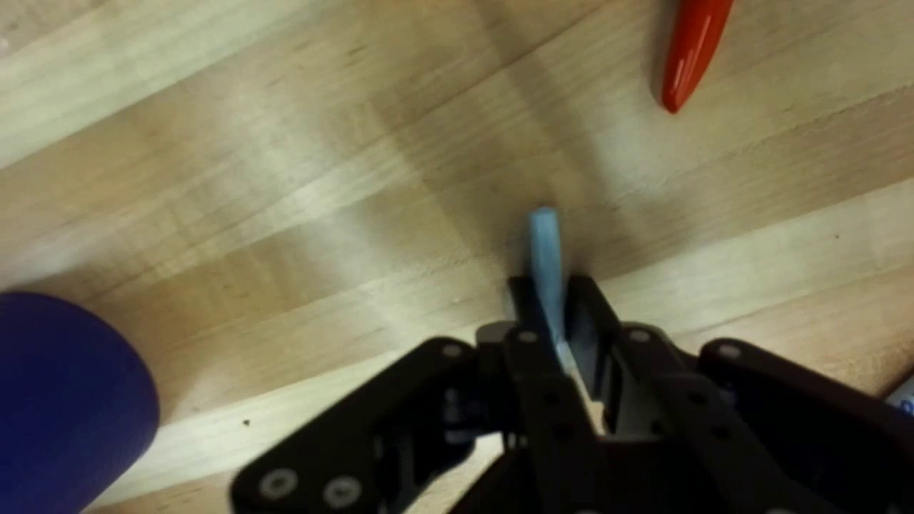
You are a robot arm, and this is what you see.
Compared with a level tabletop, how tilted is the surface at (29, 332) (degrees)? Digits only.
88
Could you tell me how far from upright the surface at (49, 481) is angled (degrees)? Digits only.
5
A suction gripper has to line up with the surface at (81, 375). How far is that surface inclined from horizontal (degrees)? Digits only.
88
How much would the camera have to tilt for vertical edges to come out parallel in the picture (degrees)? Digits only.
69
